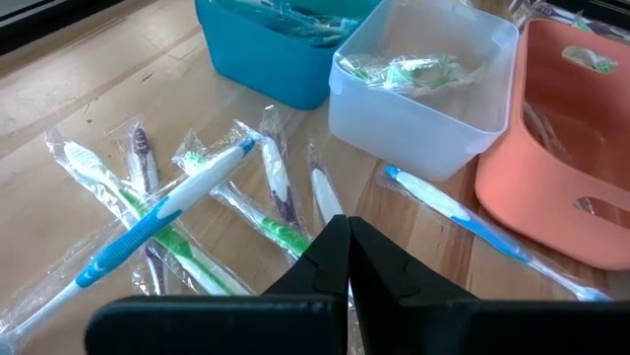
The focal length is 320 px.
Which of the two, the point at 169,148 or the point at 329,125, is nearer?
the point at 169,148

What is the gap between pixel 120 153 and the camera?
225 mm

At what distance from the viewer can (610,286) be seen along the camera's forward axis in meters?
0.224

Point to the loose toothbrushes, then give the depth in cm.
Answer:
[177, 206], 17.6 cm

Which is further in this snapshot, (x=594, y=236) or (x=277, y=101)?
(x=277, y=101)

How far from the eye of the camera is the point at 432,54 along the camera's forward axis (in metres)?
0.365

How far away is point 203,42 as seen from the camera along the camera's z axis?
321mm

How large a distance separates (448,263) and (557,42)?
0.815 ft

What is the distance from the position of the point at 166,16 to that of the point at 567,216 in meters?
0.402

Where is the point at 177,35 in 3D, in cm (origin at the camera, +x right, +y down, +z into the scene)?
(-14.2, -14.8, 32.3)

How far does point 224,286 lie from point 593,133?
0.383 metres

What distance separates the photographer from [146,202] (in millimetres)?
176

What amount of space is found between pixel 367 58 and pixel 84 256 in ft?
0.727

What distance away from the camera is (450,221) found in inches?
9.34

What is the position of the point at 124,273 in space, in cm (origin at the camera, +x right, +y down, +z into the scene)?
(-10.7, 5.2, 17.6)

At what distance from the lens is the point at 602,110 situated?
31.8 cm

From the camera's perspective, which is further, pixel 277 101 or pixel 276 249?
pixel 277 101

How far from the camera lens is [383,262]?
72mm
